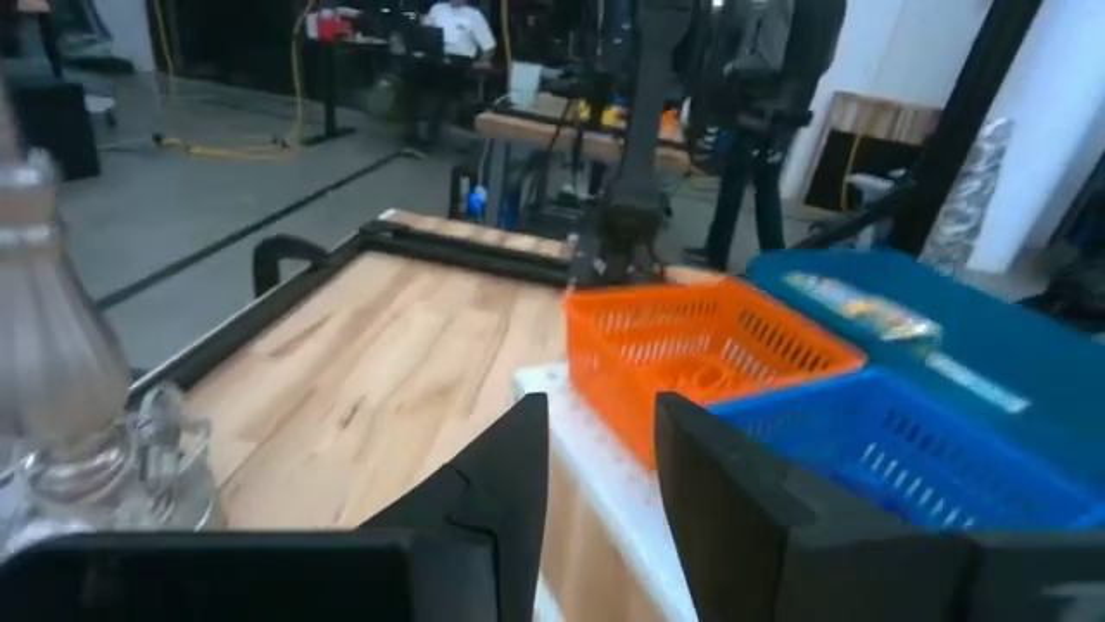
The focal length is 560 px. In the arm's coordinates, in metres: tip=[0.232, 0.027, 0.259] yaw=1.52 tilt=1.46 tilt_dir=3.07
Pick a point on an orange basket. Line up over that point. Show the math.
Orange basket: at (708, 342)
Spot straight below the gripper: below the image
Offset right in the image ≈ 0.120 m
Offset up in the image ≈ 0.267 m
Image right, in the arm's axes = (cos(yaw), sin(yaw)) = (cos(1.52), sin(1.52)) = (0.051, 0.999)
Image up, in the arm's axes = (-sin(yaw), cos(yaw)) = (-0.999, 0.051)
Move = offset right × image right + offset up × image up = 0.120 × (0.051, 0.999) + 0.267 × (-0.999, 0.051) = (-0.261, 0.133) m
Target = tip + move = (0.232, 0.027) + (-0.261, 0.133) = (-0.029, 0.160) m
Length of the move = √((-0.261)² + 0.133²) = 0.293 m
Lined up before the move (within 0.02 m)? 0.293 ≥ 0.02, so no
